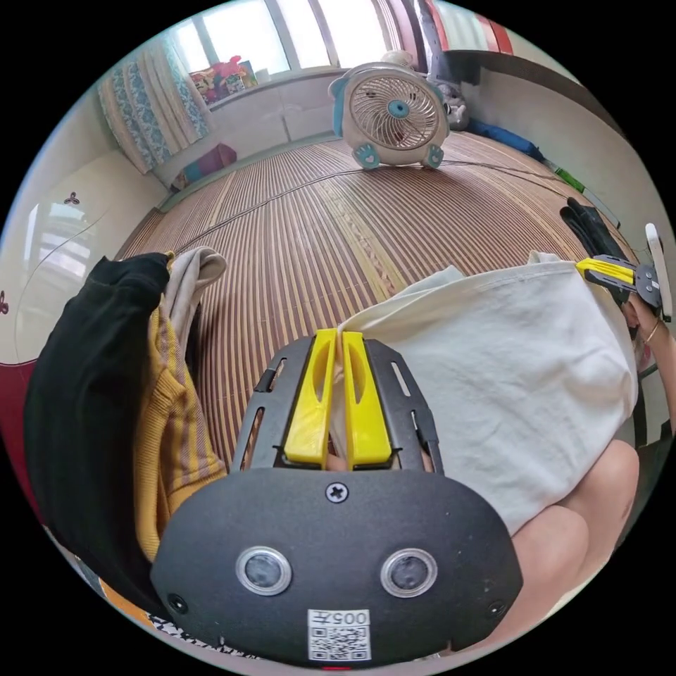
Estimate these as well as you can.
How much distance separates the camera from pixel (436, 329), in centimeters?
19.8 cm
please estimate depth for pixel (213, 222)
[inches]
16.8 in
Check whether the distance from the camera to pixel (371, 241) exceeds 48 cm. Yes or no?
no
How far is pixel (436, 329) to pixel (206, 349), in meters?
0.292 m
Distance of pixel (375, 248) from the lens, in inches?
9.9 in
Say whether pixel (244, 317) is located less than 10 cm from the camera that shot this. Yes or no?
no
